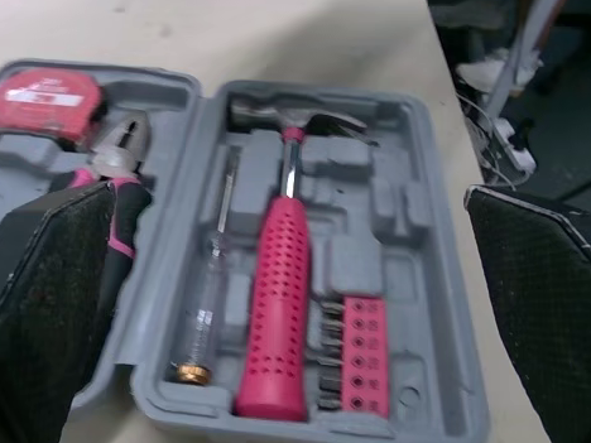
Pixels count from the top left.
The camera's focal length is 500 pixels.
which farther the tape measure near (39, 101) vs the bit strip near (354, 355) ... The tape measure
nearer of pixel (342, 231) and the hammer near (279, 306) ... The hammer near (279, 306)
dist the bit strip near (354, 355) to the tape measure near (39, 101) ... 20.5 centimeters
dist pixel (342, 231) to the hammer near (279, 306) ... 5.8 centimeters
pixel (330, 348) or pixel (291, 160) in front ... Pixel (330, 348)
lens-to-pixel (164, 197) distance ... 21.6 centimeters
